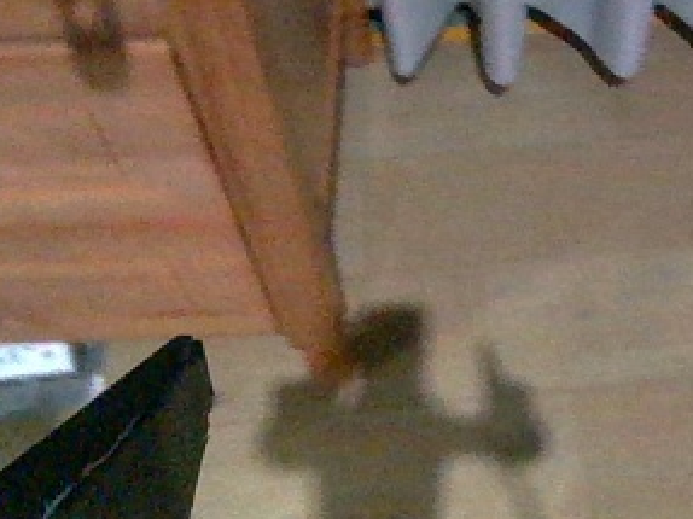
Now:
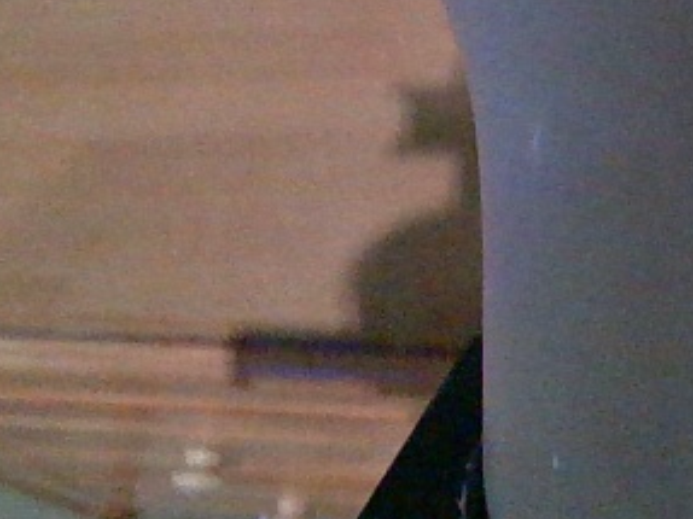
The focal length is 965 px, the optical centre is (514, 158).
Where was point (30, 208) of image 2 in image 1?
out of view
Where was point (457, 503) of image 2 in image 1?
on the gripper
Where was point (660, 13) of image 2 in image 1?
out of view
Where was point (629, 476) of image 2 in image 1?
out of view
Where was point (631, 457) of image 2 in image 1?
out of view
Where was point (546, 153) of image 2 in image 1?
out of view
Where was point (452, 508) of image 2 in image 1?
on the gripper
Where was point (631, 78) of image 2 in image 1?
out of view
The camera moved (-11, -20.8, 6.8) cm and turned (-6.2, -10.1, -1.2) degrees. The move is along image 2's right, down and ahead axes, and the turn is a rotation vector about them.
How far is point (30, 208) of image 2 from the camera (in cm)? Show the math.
Same point in image 1: out of view, so can't triangulate
Estimated depth ≈ 34.8 cm
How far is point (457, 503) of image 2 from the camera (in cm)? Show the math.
Same point in image 1: it moves with the camera, so can't triangulate
Estimated depth ≈ 7.2 cm
